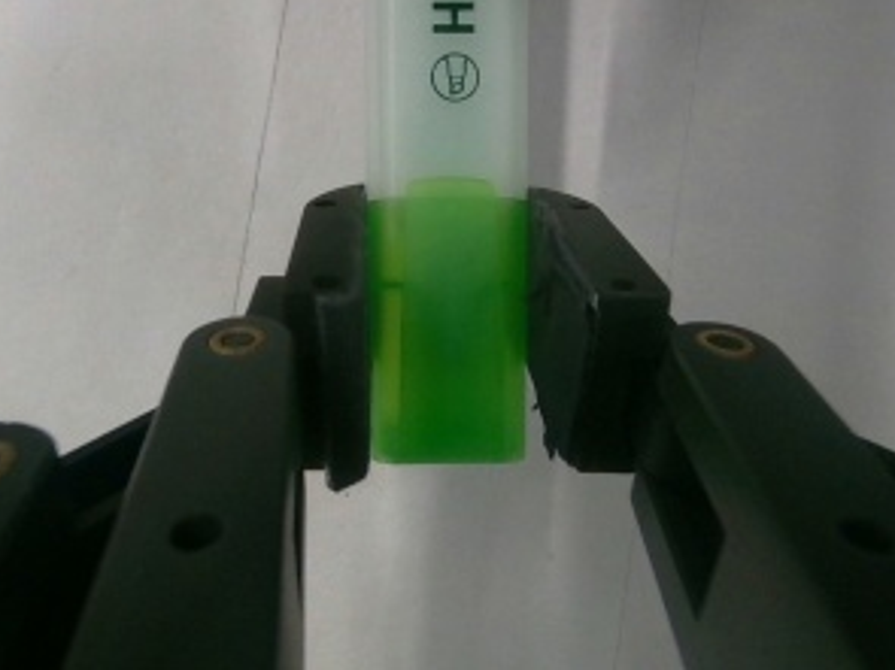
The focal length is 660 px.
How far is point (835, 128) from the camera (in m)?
0.137
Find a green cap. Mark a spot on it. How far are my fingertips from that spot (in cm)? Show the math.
Where the fingertips would meet: pixel (429, 277), depth ≈ 10.8 cm
Green cap: pixel (447, 319), depth ≈ 9.1 cm
Ahead = object depth - fingertip depth = 9.1 - 10.8 = -1.7 cm
Right of the fingertips ≈ 0.2 cm
Down from the fingertips ≈ 0.6 cm
Straight-line distance = sqrt(ahead^2 + right^2 + down^2) = sqrt((-1.7)^2 + 0.2^2 + 0.6^2) = 1.8 cm
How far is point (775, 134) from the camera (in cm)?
13.9
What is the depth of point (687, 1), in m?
0.143
